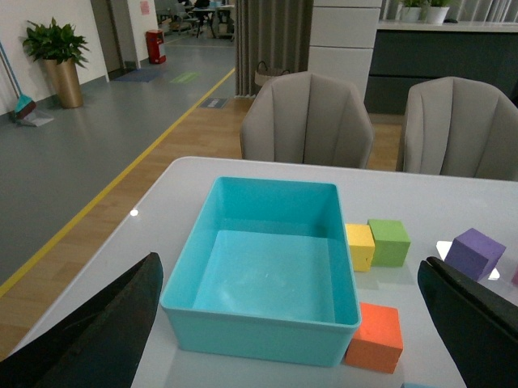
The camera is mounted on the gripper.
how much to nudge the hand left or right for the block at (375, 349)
I'd say 5.4 in to the right.
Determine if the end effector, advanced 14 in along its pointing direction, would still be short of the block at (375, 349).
No
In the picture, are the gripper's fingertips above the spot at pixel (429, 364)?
Yes.
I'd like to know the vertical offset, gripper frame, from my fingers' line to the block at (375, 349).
Should be 11.5 in down.
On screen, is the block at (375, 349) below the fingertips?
Yes.
